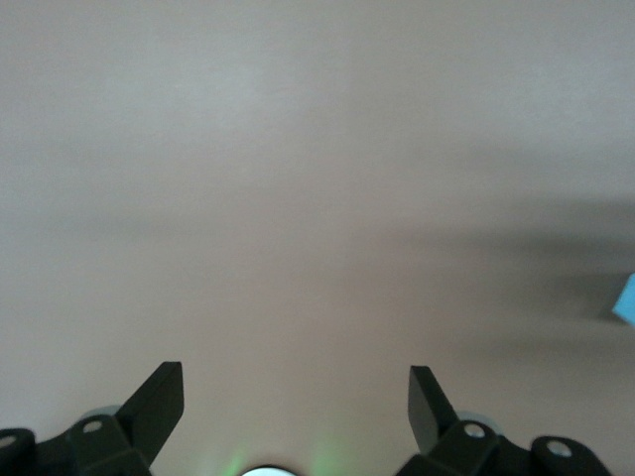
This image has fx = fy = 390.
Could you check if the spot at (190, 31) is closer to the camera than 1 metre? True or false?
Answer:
true
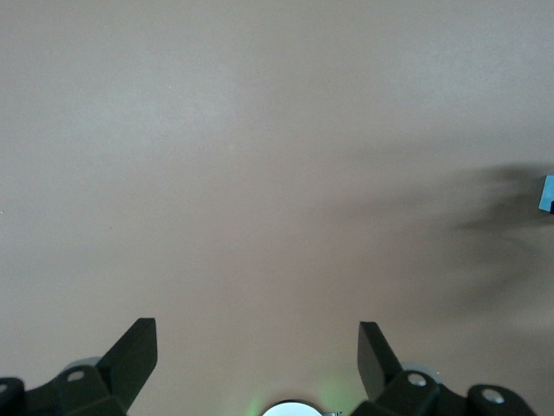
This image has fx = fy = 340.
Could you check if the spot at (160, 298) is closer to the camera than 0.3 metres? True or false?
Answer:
false
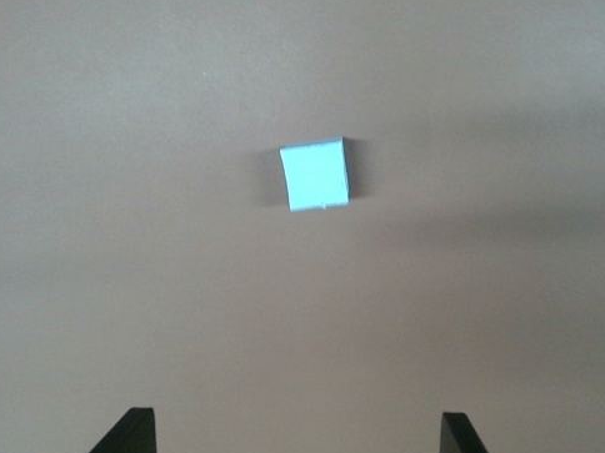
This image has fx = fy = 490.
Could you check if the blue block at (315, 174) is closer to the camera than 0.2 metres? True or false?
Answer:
false
